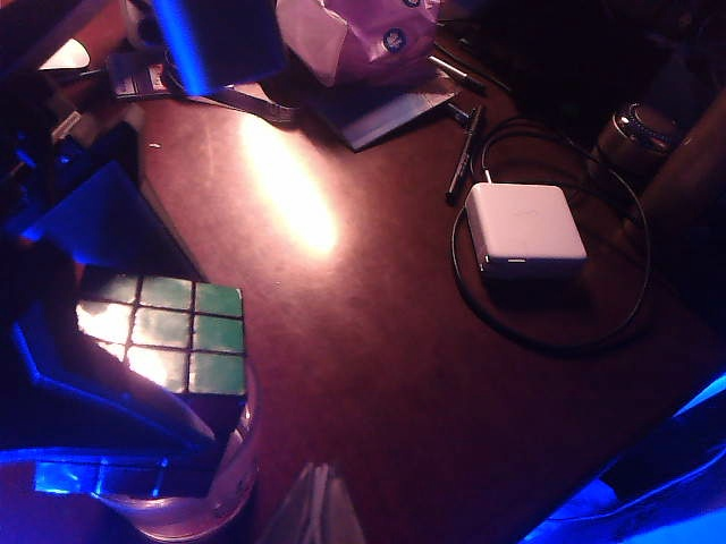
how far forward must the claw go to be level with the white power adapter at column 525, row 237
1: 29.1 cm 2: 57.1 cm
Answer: 1
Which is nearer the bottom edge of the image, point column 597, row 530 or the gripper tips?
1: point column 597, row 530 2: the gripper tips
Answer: 1
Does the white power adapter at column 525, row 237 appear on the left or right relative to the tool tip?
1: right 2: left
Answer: 1
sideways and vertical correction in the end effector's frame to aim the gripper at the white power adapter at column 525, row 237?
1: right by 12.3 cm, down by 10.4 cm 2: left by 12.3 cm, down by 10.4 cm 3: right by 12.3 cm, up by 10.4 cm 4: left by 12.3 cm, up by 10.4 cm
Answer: 1
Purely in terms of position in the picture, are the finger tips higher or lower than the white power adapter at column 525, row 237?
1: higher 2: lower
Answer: 2
